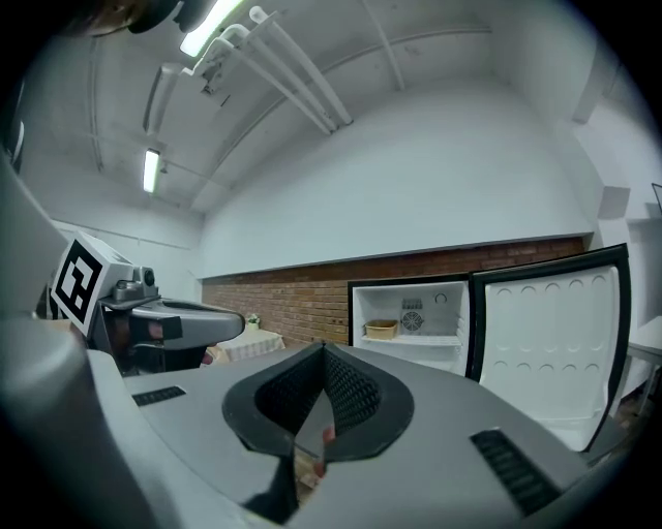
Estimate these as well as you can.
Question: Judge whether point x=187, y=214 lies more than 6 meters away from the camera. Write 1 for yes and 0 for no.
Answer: 0

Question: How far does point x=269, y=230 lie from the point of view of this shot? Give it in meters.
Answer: 1.60 meters

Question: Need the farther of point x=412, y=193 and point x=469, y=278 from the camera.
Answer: point x=412, y=193

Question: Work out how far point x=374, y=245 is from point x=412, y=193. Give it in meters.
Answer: 0.42 meters

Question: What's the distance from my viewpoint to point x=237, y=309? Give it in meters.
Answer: 2.02 meters

